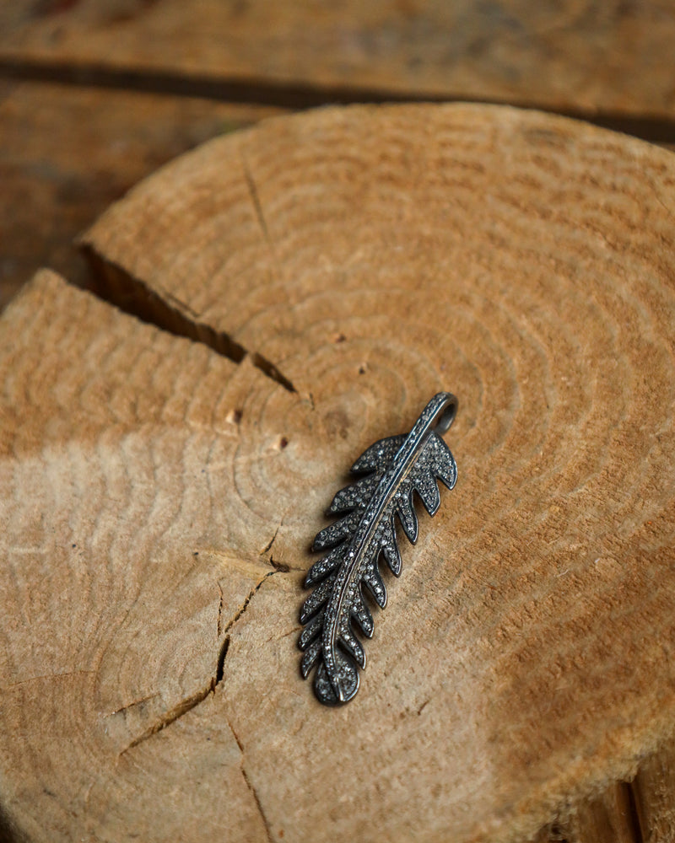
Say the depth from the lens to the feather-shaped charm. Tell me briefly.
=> About 17.2 centimetres from the camera.
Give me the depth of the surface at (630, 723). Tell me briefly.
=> Close to 15.4 centimetres.
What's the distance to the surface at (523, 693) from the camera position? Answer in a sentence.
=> The camera is 15.7 centimetres from the surface at (523, 693).
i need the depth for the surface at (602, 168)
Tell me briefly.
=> Depth: 19.5 centimetres.
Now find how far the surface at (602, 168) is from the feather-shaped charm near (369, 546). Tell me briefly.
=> Roughly 7.0 centimetres.
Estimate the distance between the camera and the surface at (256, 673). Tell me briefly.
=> About 16.3 centimetres.
